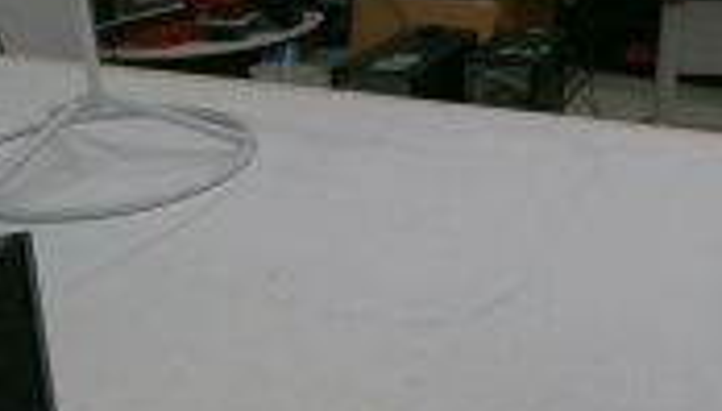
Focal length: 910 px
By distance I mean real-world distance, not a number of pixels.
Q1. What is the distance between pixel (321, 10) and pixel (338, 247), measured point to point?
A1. 2307 millimetres

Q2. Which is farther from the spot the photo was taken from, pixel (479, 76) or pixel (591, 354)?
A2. Pixel (479, 76)

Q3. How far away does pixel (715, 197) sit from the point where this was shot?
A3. 337 millimetres

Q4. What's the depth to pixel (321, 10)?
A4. 2547 millimetres

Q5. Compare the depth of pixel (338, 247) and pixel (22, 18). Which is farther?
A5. Pixel (22, 18)

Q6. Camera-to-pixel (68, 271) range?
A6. 304 millimetres

